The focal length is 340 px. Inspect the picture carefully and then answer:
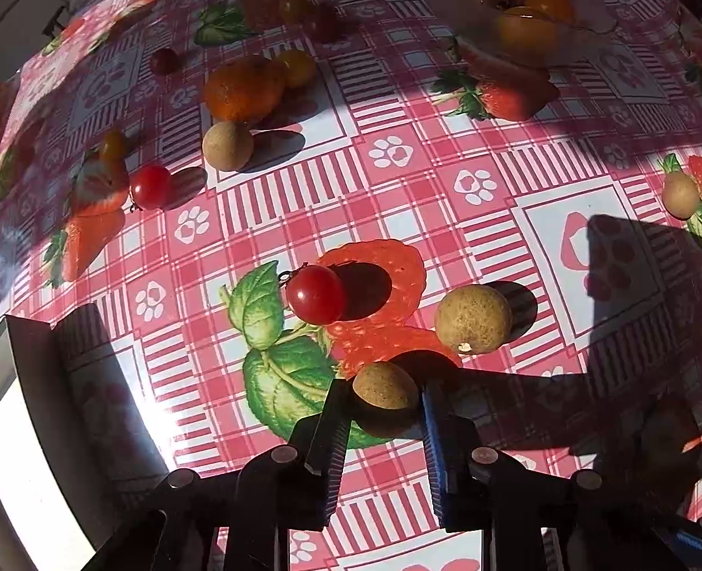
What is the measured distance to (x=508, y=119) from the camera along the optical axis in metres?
0.149

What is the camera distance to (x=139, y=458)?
0.125 meters

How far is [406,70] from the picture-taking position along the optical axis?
0.523ft

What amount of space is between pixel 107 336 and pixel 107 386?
0.96 inches

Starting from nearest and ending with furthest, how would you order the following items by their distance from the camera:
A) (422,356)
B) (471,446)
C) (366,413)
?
1. (471,446)
2. (366,413)
3. (422,356)

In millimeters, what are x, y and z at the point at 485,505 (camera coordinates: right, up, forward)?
(29, -49, 61)

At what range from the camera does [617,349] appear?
12.0 cm

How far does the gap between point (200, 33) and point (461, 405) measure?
28.5 centimetres

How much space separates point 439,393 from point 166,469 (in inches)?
4.89

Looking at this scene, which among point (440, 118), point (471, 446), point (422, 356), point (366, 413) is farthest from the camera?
point (440, 118)

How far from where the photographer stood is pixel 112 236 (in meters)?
0.151

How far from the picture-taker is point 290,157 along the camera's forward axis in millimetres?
151

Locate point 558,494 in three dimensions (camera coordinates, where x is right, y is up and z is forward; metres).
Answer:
(0.047, -0.048, 0.058)

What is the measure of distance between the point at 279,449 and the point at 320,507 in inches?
0.74

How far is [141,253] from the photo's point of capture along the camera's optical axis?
147 millimetres

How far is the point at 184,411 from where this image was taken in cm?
12.9

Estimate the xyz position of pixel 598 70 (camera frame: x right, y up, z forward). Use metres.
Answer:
(0.164, 0.153, 0.157)

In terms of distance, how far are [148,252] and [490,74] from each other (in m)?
0.203

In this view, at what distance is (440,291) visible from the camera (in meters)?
0.132

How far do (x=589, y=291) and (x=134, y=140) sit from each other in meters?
0.256

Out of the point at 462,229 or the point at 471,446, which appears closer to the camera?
the point at 471,446

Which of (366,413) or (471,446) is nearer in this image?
(471,446)
